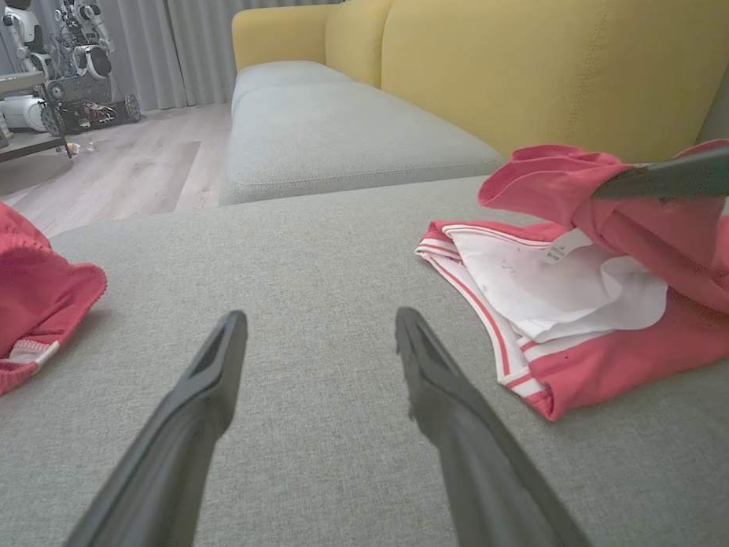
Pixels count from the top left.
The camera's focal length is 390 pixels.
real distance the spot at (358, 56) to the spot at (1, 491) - 197.9 centimeters
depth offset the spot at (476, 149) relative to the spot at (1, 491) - 61.1 centimeters
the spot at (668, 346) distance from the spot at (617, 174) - 11.5 centimeters
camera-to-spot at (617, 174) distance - 22.0 centimeters
